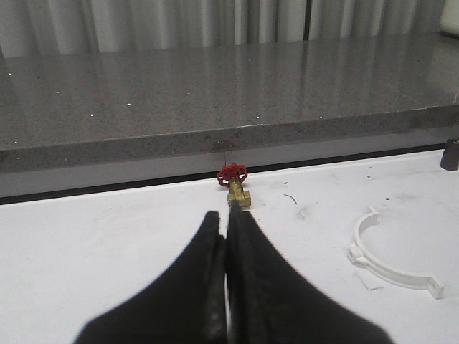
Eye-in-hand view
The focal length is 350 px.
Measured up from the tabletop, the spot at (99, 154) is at 6.9 centimeters.
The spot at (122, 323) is 28.7 centimeters above the tabletop.
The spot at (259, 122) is 9.4 centimeters above the tabletop.
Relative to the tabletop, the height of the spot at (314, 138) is 5.7 centimeters.
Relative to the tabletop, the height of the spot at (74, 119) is 9.5 centimeters.
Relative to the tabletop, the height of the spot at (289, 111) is 9.4 centimeters.
